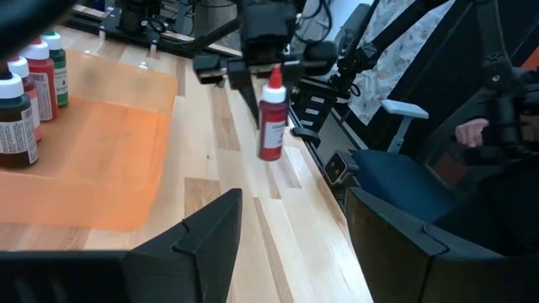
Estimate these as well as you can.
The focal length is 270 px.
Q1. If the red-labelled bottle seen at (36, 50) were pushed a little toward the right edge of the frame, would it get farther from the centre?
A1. no

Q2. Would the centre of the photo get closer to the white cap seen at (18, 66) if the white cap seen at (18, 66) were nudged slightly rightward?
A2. yes

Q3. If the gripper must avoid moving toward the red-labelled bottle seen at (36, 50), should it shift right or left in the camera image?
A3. right

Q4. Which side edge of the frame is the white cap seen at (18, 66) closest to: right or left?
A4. left

